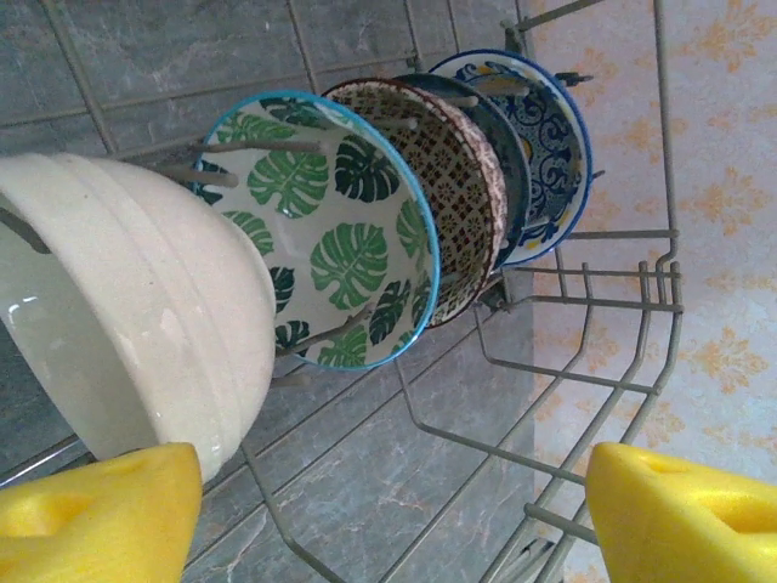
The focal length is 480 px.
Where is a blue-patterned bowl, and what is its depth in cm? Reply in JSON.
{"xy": [546, 118], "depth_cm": 27.8}
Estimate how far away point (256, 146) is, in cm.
21.1
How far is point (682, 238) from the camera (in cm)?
44.5
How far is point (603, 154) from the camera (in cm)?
49.0
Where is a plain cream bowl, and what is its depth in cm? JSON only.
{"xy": [139, 322], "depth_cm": 10.7}
